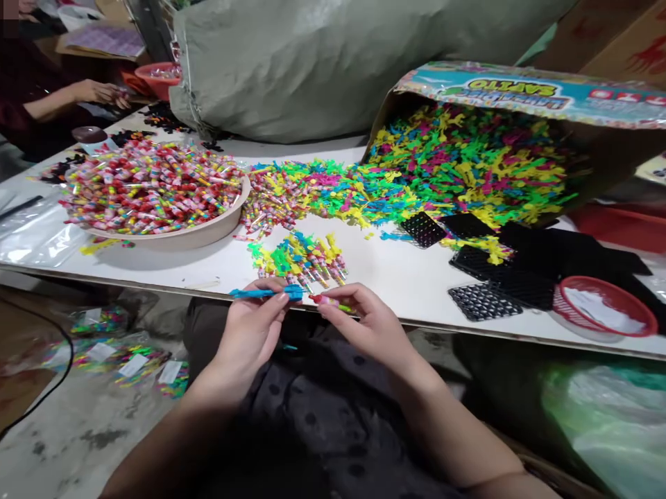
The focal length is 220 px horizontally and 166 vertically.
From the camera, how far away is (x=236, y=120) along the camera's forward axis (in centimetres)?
63.3

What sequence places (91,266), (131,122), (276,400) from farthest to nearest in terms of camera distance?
(131,122) > (91,266) > (276,400)

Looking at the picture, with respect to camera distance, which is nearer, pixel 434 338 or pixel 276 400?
pixel 276 400

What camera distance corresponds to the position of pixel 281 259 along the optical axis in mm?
443

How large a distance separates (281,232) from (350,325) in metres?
0.35

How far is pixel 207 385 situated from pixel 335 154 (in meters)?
0.87

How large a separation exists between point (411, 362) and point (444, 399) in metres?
0.06

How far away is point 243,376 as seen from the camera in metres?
0.20

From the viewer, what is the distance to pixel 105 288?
32.97 inches

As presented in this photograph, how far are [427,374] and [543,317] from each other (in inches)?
16.18

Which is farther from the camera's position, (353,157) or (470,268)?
(353,157)

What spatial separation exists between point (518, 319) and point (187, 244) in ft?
2.28

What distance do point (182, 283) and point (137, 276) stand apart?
97 mm

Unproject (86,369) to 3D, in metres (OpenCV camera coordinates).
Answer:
(-0.809, 0.528, 0.570)

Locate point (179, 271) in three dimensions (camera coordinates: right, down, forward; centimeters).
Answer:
(-31.5, 6.0, 39.4)

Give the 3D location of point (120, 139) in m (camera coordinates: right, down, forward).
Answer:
(-0.710, -0.493, 0.606)

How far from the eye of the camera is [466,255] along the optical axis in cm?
55.4

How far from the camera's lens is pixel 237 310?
0.21 meters

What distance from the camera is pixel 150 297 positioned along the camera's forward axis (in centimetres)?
85.8

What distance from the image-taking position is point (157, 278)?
0.38m

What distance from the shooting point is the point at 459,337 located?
1024 millimetres

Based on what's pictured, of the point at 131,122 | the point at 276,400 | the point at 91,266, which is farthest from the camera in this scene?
the point at 131,122

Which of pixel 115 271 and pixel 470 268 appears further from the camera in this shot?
pixel 470 268
